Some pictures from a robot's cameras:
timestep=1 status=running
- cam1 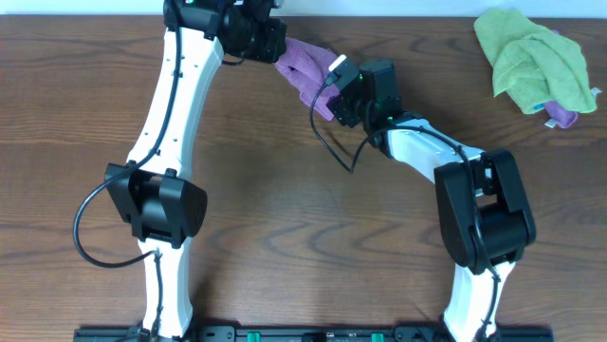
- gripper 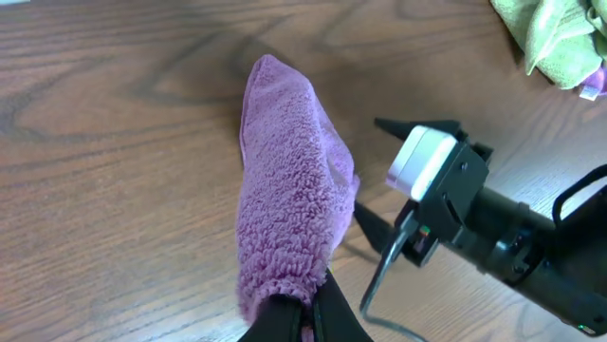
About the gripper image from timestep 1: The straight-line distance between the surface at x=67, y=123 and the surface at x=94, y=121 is 21 millimeters.
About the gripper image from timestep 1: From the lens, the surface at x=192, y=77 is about 312 millimeters away.
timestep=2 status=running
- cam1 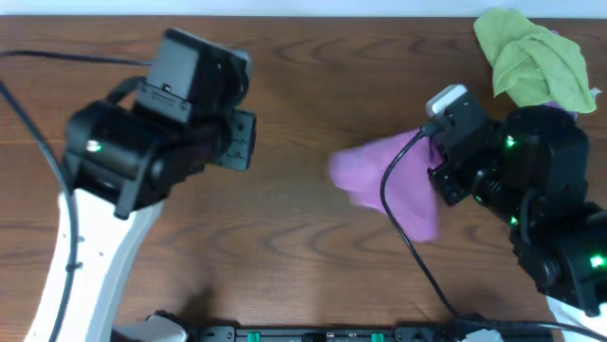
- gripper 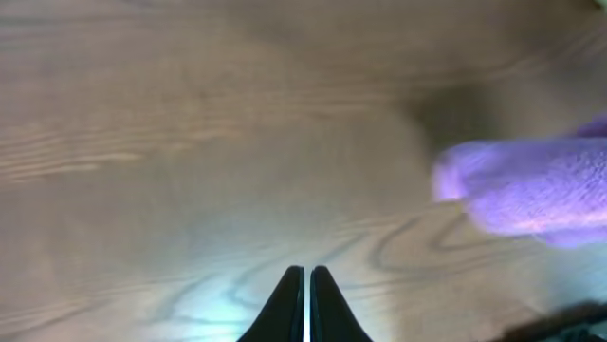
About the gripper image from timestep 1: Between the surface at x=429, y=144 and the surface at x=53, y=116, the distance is 311 millimeters.
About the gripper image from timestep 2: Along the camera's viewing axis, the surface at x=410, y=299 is 442 millimeters out.
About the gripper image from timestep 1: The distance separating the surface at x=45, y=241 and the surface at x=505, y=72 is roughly 597 millimeters.
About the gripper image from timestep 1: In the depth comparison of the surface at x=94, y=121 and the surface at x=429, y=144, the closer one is the surface at x=429, y=144.
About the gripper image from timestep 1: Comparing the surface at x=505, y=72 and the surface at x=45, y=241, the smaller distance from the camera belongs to the surface at x=45, y=241.
